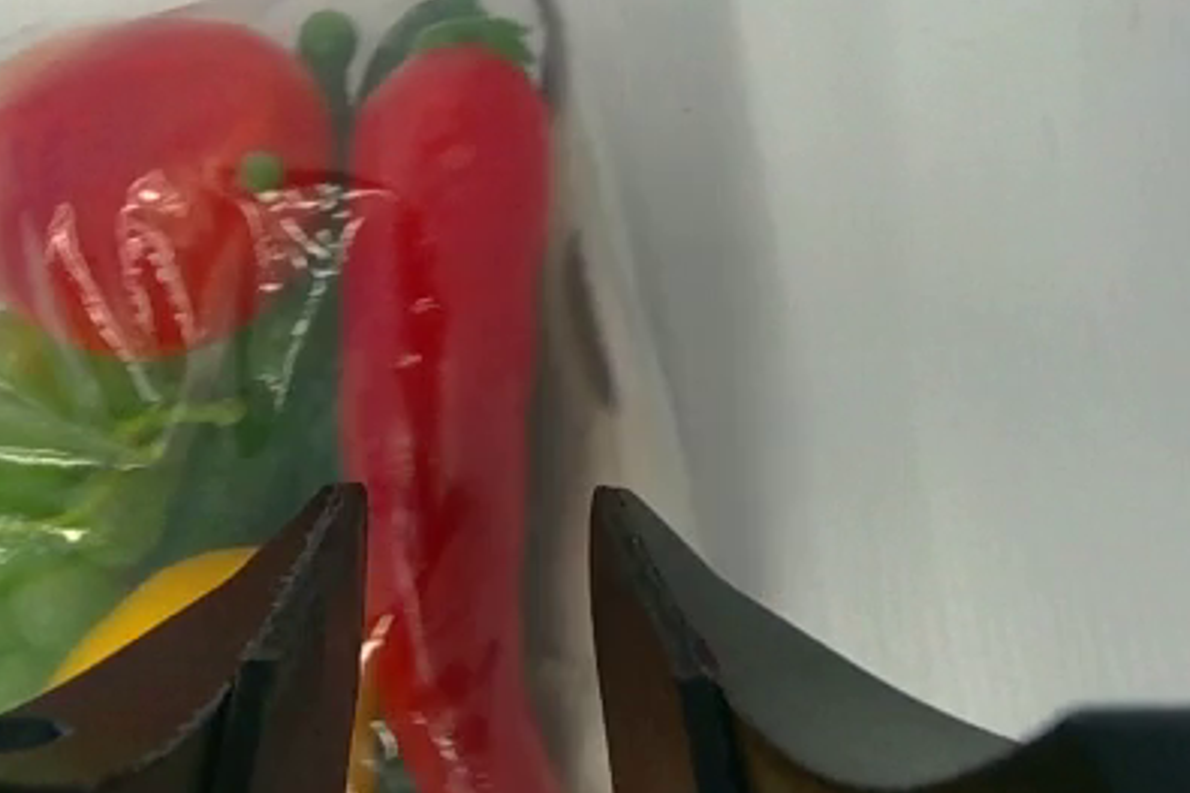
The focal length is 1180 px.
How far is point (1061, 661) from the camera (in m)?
0.23
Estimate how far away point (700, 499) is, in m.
0.25
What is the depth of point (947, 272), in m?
0.24
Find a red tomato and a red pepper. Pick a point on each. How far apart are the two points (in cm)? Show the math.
Red tomato: pixel (119, 212), depth ≈ 18.6 cm
Red pepper: pixel (453, 137), depth ≈ 17.1 cm
Gap in the image plane ≈ 5.4 cm
Depth gap = 18.6 - 17.1 = 1.5 cm
Distance = √(gap in the image plane² + depth gap²) = √(5.4² + 1.5²) = 5.6 cm
